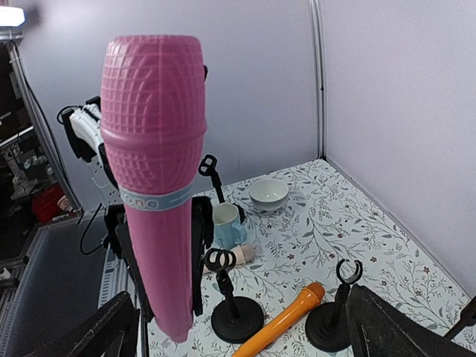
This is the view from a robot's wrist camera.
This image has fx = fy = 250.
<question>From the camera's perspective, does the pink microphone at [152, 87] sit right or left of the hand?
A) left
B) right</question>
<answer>A)</answer>
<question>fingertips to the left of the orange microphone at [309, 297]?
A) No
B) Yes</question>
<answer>B)</answer>
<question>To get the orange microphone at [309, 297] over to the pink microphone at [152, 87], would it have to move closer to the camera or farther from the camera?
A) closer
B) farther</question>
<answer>A)</answer>
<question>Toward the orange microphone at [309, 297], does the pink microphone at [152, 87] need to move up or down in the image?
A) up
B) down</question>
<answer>B)</answer>
